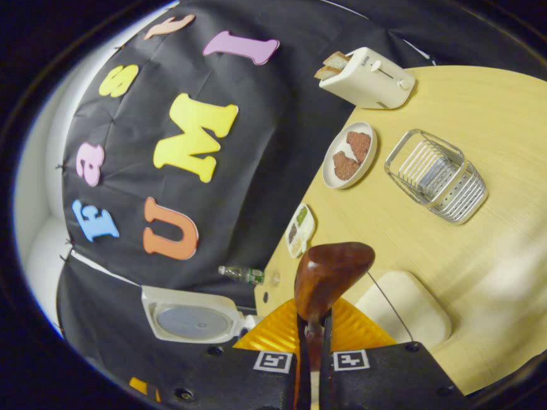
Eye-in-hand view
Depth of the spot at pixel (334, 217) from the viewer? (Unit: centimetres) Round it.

About 49 cm.

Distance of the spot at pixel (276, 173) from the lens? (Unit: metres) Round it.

About 0.80 m.

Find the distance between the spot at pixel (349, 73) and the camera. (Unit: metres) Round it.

About 0.30 m.

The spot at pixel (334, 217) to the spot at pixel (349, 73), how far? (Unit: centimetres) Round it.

About 39 cm.

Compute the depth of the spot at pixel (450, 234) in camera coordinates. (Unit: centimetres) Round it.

About 19 cm.

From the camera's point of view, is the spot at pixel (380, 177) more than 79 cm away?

Nope.

